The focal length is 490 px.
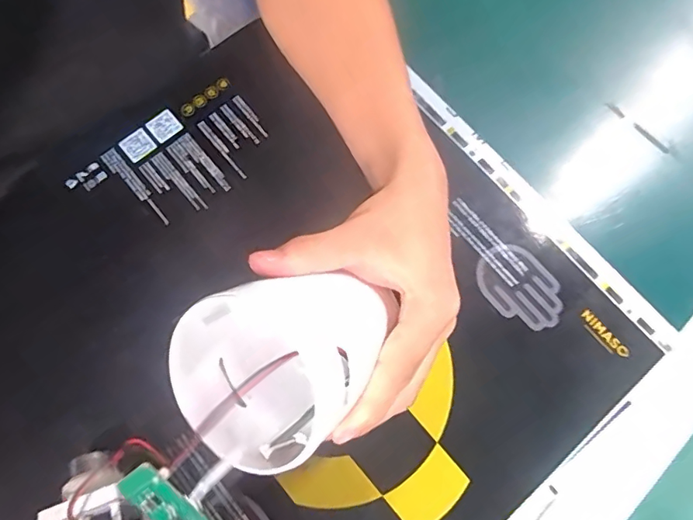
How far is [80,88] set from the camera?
0.319 metres

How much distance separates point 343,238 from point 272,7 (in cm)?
18.9

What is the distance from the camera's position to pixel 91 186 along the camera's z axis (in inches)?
12.96

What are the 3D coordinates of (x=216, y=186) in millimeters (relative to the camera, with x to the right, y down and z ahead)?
(-88, -50, 331)

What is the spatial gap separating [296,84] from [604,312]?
0.837ft

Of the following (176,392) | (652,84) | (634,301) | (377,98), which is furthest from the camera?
(652,84)

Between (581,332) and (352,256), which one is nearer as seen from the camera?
(352,256)

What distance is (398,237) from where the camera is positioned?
24.3cm

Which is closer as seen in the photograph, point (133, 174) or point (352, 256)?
point (352, 256)

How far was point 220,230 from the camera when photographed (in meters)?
0.327

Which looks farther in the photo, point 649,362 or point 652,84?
point 652,84

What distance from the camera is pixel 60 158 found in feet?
1.067

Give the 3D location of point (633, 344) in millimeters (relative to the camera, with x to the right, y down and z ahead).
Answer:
(181, 53, 310)

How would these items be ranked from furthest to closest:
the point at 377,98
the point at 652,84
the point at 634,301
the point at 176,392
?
the point at 652,84 > the point at 634,301 > the point at 377,98 > the point at 176,392

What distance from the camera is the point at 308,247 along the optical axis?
0.227 m

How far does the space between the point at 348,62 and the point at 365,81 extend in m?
0.018

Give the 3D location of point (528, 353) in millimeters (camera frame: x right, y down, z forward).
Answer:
(126, 65, 342)

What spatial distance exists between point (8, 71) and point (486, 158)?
31.4cm

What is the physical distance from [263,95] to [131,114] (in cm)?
9.1

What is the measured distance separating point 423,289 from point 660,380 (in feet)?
0.596

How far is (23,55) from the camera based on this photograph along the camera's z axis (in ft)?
0.990

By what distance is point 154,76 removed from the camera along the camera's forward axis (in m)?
0.328

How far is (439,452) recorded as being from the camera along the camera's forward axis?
0.960ft
